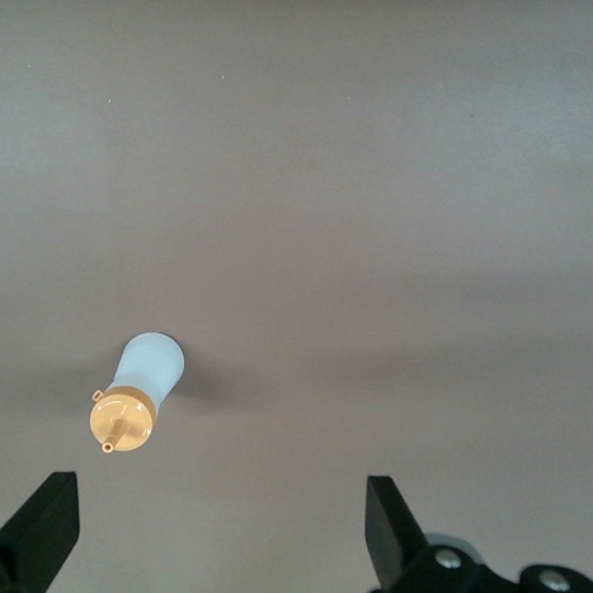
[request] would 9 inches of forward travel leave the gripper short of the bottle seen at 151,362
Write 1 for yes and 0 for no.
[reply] 1
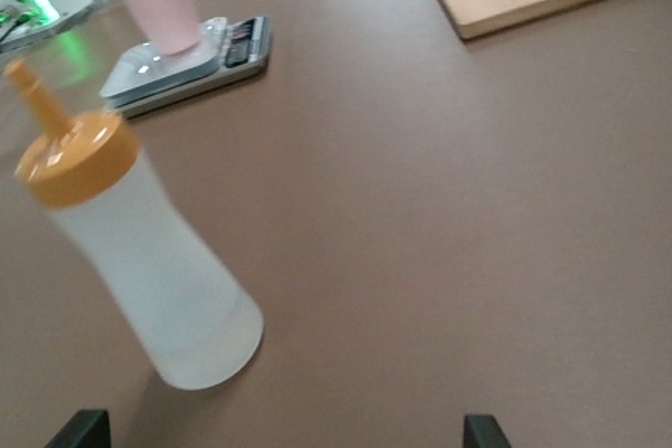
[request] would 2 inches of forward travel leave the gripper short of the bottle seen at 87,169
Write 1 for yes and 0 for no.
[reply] 1
